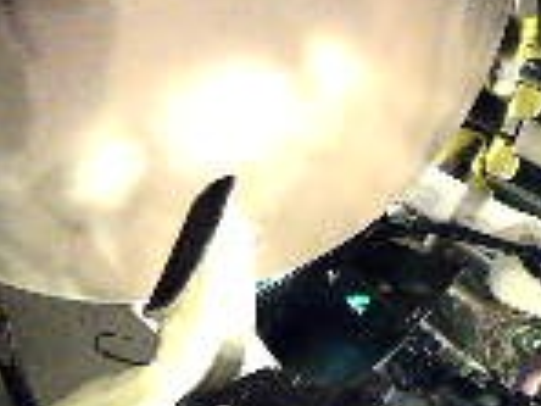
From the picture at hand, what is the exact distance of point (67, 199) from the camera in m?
0.127

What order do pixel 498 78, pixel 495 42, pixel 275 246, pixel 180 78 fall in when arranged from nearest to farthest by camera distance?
pixel 180 78
pixel 275 246
pixel 495 42
pixel 498 78

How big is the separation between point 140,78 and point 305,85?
0.101 meters

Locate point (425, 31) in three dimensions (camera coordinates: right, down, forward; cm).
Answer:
(15.1, -15.4, 20.3)

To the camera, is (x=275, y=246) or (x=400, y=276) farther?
(x=400, y=276)

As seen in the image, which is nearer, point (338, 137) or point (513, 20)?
point (338, 137)

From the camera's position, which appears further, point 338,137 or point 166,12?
point 338,137

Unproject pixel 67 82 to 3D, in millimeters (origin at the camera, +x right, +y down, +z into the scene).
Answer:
(-87, -43, 93)

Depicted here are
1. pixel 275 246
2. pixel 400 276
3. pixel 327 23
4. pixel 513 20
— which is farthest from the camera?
pixel 513 20

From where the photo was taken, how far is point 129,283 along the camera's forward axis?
189mm

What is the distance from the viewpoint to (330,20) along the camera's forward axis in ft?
0.466

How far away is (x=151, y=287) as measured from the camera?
204mm

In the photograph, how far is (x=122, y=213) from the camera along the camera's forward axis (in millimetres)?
151

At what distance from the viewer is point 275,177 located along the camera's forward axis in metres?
0.203

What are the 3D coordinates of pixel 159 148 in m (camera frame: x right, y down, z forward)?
(-0.058, -0.026, 0.138)

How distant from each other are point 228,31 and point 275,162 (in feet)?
0.323

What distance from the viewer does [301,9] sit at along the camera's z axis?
12.7 cm

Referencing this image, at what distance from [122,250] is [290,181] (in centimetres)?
12.8

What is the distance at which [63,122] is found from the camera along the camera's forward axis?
0.338 feet

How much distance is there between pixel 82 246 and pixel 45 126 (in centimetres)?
7.8

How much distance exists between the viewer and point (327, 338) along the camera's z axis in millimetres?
459

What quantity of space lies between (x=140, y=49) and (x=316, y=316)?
0.501 meters

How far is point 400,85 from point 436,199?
1.082 ft
